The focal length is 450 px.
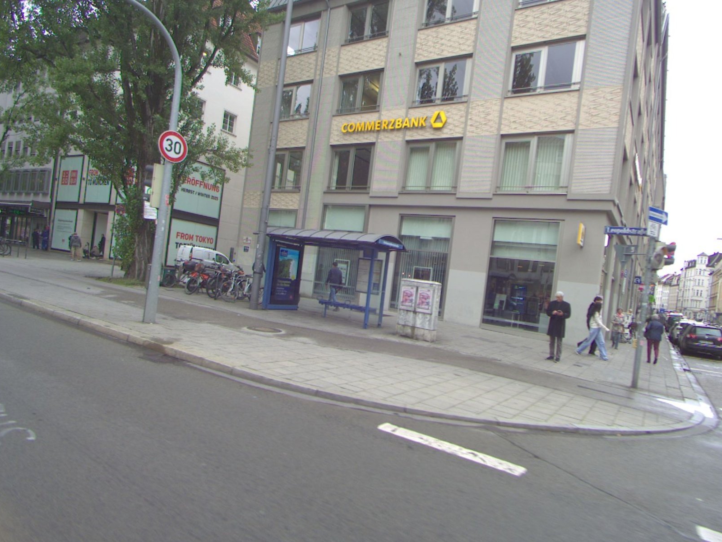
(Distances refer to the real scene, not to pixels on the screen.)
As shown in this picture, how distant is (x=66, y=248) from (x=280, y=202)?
23.2 m

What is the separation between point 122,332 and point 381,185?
14.1m

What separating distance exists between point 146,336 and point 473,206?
1327 centimetres

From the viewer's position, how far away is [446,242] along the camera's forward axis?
753 inches

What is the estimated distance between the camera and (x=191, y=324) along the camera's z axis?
1005cm

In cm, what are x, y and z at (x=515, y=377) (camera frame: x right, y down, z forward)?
(306, 201, 855)

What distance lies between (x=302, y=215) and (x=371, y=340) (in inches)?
512

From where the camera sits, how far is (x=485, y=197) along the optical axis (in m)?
17.3

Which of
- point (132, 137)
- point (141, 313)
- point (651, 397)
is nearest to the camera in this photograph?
point (651, 397)

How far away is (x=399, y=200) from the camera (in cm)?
1965

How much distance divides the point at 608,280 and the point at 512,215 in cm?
511

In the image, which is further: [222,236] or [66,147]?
[222,236]

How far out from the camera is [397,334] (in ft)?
40.5

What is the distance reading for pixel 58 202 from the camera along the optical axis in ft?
125

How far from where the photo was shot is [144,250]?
17.7 meters

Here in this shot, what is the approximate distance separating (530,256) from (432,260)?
4160 mm

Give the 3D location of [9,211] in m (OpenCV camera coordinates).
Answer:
(-29.69, -4.81, 40.07)

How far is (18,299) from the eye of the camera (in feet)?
34.5

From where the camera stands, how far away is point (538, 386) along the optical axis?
7.86 meters

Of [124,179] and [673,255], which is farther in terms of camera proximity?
[124,179]

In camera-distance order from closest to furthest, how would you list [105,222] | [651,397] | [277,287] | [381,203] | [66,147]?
[651,397] < [277,287] < [66,147] < [381,203] < [105,222]

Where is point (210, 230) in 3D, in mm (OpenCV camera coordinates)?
(-10931, -2854, 33556)

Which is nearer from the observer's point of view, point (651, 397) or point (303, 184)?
point (651, 397)
